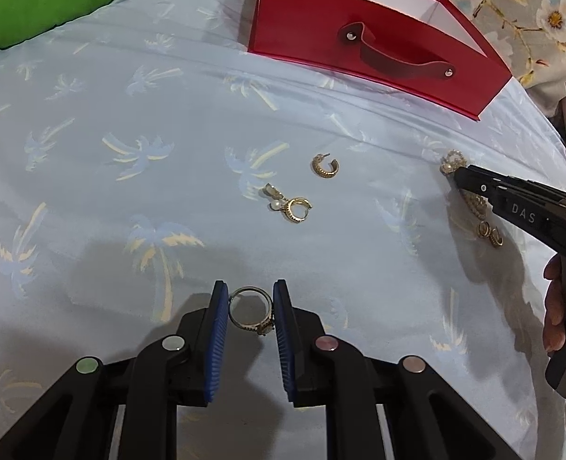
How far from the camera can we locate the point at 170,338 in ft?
0.243

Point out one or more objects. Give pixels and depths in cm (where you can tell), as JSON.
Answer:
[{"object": "red box", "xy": [366, 50], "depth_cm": 22.3}, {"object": "sheet", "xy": [62, 200], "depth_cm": 13.4}, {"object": "gold ring", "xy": [250, 310]}]

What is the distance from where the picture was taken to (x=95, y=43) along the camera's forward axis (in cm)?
22.0

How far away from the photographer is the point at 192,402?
63 millimetres

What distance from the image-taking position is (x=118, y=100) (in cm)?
18.3

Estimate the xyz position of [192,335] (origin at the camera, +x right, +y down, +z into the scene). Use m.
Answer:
(-0.026, 0.032, 0.080)

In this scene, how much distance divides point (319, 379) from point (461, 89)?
369 millimetres

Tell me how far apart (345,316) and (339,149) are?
121 millimetres

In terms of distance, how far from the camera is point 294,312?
9.7cm

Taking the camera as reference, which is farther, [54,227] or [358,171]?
[358,171]

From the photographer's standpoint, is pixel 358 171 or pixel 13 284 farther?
pixel 358 171

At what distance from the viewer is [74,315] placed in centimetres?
10.8

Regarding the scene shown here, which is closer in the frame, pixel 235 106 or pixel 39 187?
pixel 39 187

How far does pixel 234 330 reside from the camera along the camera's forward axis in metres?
0.128

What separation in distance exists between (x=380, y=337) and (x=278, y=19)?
27.6 cm

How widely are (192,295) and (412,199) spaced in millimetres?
166

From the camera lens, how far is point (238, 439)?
103 mm

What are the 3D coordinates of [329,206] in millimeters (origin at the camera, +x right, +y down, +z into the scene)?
(29, -14, 177)
